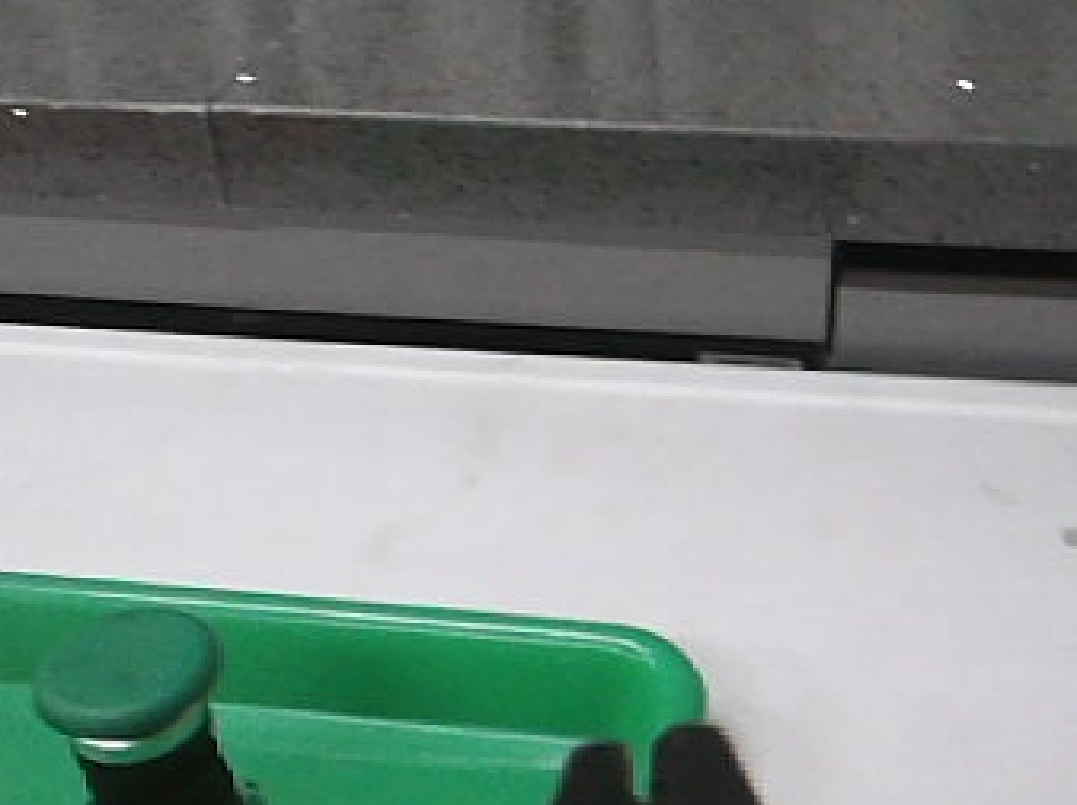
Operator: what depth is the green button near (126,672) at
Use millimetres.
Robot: Roughly 335 mm.
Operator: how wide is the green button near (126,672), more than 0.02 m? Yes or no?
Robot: Yes.
